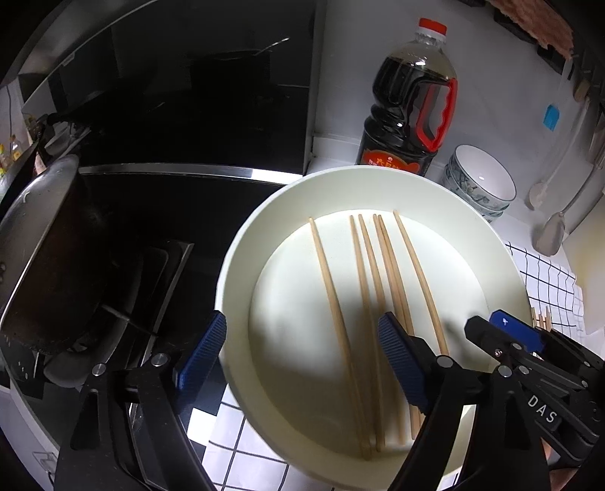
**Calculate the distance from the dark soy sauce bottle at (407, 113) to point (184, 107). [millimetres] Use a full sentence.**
Point (184, 107) lies at a distance from the dark soy sauce bottle at (407, 113) of about 287 mm.

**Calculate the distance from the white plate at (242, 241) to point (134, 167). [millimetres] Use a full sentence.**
Point (134, 167) lies at a distance from the white plate at (242, 241) of about 369 mm.

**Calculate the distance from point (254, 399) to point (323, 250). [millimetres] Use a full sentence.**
Point (323, 250) lies at a distance from point (254, 399) of about 155 mm.

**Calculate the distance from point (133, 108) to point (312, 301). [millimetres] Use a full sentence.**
Point (312, 301) lies at a distance from point (133, 108) of about 398 mm.

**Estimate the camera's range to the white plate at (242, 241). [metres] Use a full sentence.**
The distance from the camera to the white plate at (242, 241) is 0.170 m.

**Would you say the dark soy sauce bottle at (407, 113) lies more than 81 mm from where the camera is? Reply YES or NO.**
YES

